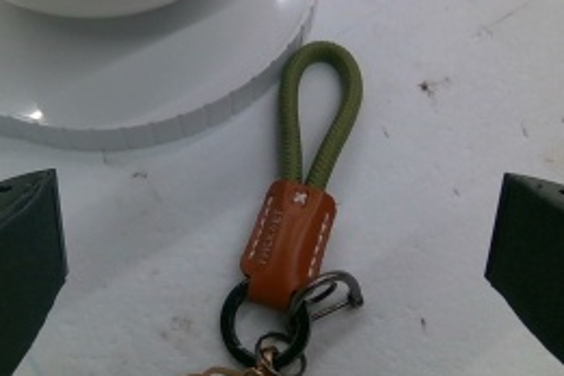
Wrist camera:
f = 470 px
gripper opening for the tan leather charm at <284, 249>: 0.022 m.
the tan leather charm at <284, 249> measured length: 0.039 m.
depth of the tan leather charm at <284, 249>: 0.144 m.
